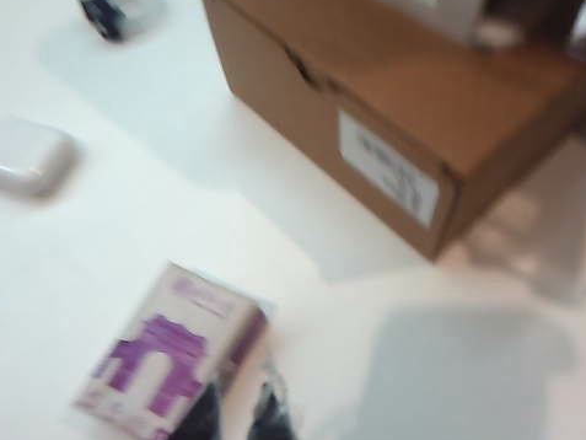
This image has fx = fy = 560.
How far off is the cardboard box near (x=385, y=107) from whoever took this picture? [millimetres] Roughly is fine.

236

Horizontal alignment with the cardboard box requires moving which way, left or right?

right

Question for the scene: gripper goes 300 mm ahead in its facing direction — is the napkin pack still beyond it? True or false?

false

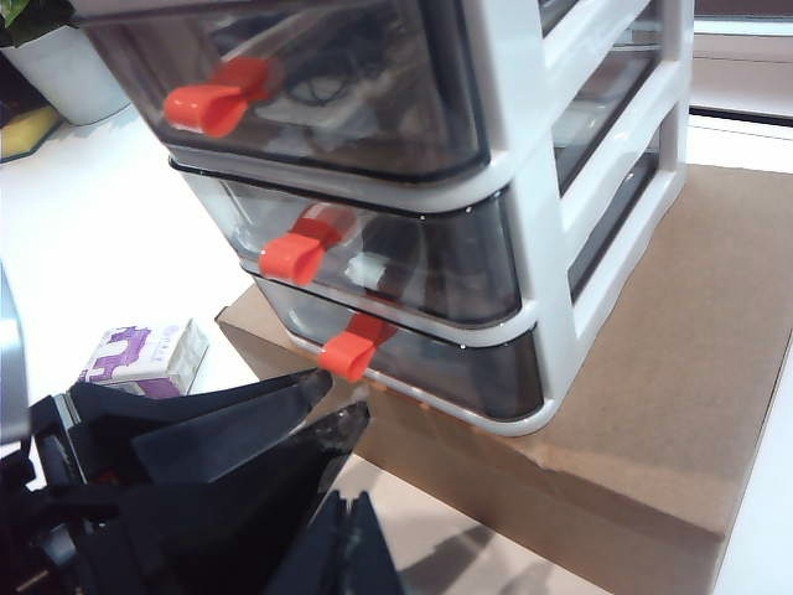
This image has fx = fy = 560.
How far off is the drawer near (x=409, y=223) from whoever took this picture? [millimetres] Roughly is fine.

150

